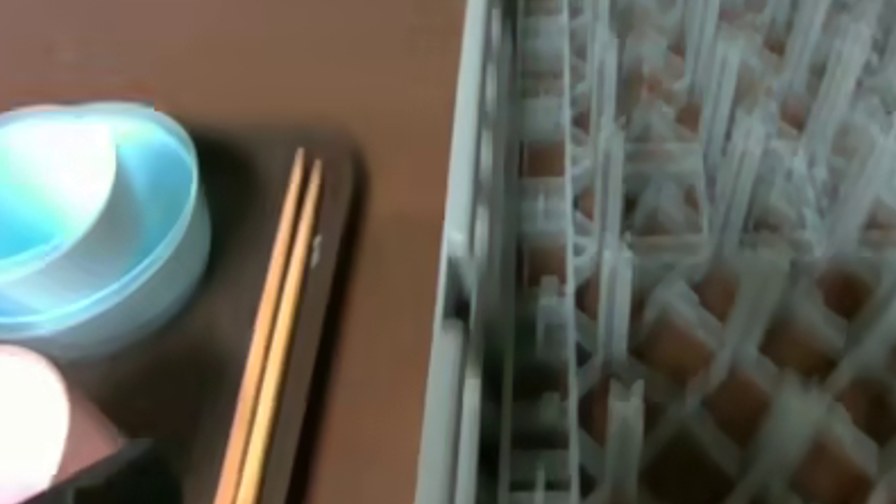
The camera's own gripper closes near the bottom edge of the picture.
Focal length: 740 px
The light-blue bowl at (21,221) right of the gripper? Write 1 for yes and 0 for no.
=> 0
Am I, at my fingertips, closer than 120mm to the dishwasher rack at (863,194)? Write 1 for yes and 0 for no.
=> 0
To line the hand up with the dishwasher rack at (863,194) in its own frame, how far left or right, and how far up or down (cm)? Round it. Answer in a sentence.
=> To line the gripper up with the dishwasher rack at (863,194) in its own frame, it should move 13cm right and 4cm down.
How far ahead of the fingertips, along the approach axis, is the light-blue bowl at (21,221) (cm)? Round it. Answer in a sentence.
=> Counting only the direction the gripper points, the light-blue bowl at (21,221) is ahead of the jaw tips by 21cm.
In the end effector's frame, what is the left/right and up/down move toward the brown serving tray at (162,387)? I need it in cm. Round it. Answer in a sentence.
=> To line the gripper up with the brown serving tray at (162,387) in its own frame, it should move 17cm left and 13cm down.
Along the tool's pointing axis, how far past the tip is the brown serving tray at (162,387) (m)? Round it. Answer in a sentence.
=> The gripper's remaining advance to be level with the brown serving tray at (162,387) is 0.19m.
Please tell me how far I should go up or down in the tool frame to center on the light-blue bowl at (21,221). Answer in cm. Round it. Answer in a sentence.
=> For the arm to point straight at the light-blue bowl at (21,221), its up/down shift in the tool frame is 6cm down.
